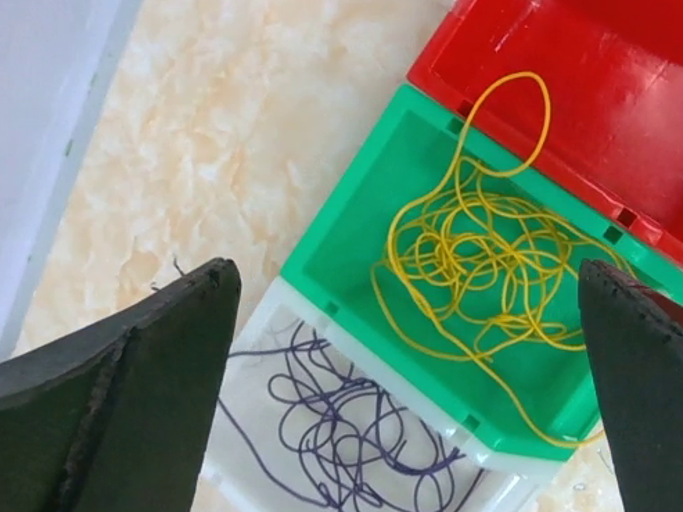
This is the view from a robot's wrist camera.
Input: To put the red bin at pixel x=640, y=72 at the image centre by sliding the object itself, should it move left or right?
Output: left
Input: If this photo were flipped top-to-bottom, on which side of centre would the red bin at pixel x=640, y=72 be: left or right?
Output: right
